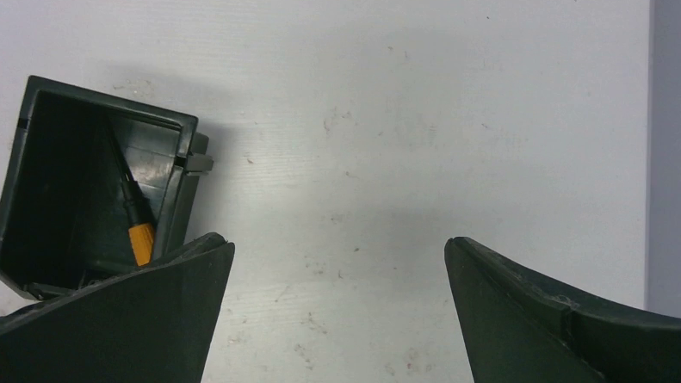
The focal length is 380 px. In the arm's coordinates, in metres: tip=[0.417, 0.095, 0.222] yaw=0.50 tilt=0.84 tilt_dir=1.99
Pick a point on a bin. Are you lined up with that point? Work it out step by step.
Bin: pixel (34, 185)
Where the gripper would land if lowered vertically: (321, 205)
Gap right in the picture ≈ -0.219 m
Gap up in the picture ≈ 0.020 m
Picture right, in the arm's axes = (cos(yaw), sin(yaw)) = (cos(0.50), sin(0.50)) = (0.878, 0.479)
Picture up, in the arm's axes = (-sin(yaw), cos(yaw)) = (-0.479, 0.878)
Move = gap right · picture right + gap up · picture up = -0.219 · (0.878, 0.479) + 0.020 · (-0.479, 0.878) = (-0.202, -0.087) m
Target = tip + move = (0.417, 0.095) + (-0.202, -0.087) = (0.215, 0.008) m
Distance to move = √((-0.202)² + (-0.087)²) = 0.220 m
Lined up (within 0.02 m)? 0.220 ≥ 0.02, so no
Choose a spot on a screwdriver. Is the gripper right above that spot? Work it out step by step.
Screwdriver: pixel (139, 240)
Where the gripper would land if lowered vertically: (321, 205)
Gap right in the picture ≈ -0.161 m
Gap up in the picture ≈ -0.030 m
Picture right, in the arm's axes = (cos(yaw), sin(yaw)) = (cos(0.50), sin(0.50)) = (0.878, 0.479)
Picture up, in the arm's axes = (-sin(yaw), cos(yaw)) = (-0.479, 0.878)
Move = gap right · picture right + gap up · picture up = -0.161 · (0.878, 0.479) + (-0.030) · (-0.479, 0.878) = (-0.127, -0.103) m
Target = tip + move = (0.417, 0.095) + (-0.127, -0.103) = (0.290, -0.008) m
Distance to move = √((-0.127)² + (-0.103)²) = 0.164 m
Lined up (within 0.02 m)? 0.164 ≥ 0.02, so no
